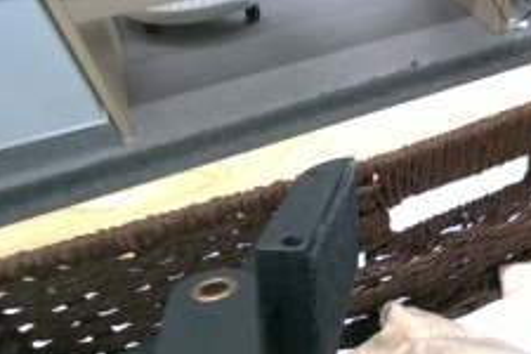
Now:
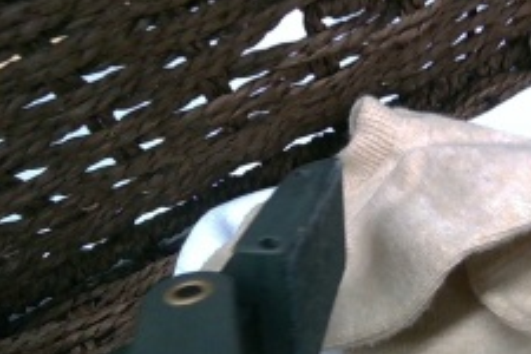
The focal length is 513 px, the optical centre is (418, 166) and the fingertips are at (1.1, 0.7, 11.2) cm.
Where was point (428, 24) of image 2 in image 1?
[435, 261]
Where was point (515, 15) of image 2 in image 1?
[488, 254]
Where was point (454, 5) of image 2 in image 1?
[450, 251]
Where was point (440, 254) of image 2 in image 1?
out of view
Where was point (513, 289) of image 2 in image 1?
out of view
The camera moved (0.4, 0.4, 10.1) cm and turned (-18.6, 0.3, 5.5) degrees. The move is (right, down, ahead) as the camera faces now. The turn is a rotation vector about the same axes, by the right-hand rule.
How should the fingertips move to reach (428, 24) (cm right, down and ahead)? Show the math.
Same point in image 1: (435, 261)
Lens distortion: small
Corrected for the turn = (435, 261) rotated by (18.6, -0.3, -5.5) degrees = (433, 91)
Shift in y = 91 - 24 = 67 px
Pixels from centre = 91 - 166 = -75 px
Depth = (focal length * move down - pixels from centre * move ahead) / shift = (513 * 0.4 - (-75) * 10.1) / 67 = (205.2 - (-757.5)) / 67 = 962.7 / 67 = 14.4 cm
Right of the camera = (x - centre x) * depth / focal length = (428 - 418) * 14.4 / 513 = 0.3 cm
Down from the camera = (y - centre y) * depth / focal length = (24 - 166) * 14.4 / 513 = -4.0 cm
From the fingertips = (right, down, depth) - fingertips = (0.3, -4.0, 14.4) - (1.1, 0.7, 11.2) = (-0.8, -4.7, 3.2) cm
Between the fingers? no
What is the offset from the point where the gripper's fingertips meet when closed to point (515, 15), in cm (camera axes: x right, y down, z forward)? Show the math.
Same point in image 1: (488, 254)
Lens distortion: small
Corrected for the turn = (488, 254) rotated by (18.6, -0.3, -5.5) degrees = (485, 79)
Shift in y = 79 - 15 = 64 px
Pixels from centre = 79 - 166 = -87 px
Depth = (focal length * move down - pixels from centre * move ahead) / shift = (513 * 0.4 - (-87) * 10.1) / 64 = (205.2 - (-878.7)) / 64 = 1083.9 / 64 = 16.9 cm
Right of the camera = (x - centre x) * depth / focal length = (515 - 418) * 16.9 / 513 = 3.2 cm
Down from the camera = (y - centre y) * depth / focal length = (15 - 166) * 16.9 / 513 = -5.0 cm
From the fingertips = (right, down, depth) - fingertips = (3.2, -5.0, 16.9) - (1.1, 0.7, 11.2) = (2.1, -5.7, 5.7) cm
Between the fingers? no
